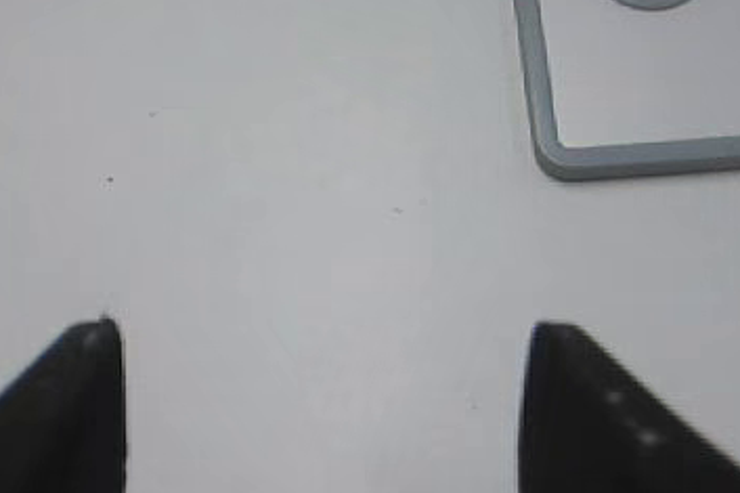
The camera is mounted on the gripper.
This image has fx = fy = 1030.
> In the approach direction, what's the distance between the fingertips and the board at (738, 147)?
21.2 centimetres.
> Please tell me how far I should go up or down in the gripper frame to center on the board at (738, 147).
5.2 centimetres down.
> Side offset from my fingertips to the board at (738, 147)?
13.9 centimetres to the right.
